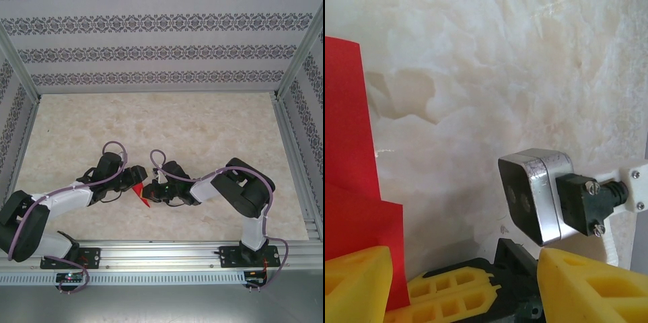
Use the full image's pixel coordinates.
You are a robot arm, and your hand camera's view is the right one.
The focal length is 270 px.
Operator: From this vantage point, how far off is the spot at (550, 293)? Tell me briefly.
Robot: Somewhere near 84 millimetres.
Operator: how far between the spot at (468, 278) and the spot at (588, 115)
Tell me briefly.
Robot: Estimated: 252 millimetres.
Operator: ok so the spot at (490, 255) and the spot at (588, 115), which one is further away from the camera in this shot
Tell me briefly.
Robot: The spot at (588, 115) is further.
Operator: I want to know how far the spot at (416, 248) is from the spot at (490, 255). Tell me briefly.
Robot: Around 71 millimetres, point to point.
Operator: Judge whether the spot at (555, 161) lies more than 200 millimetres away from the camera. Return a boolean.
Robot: false
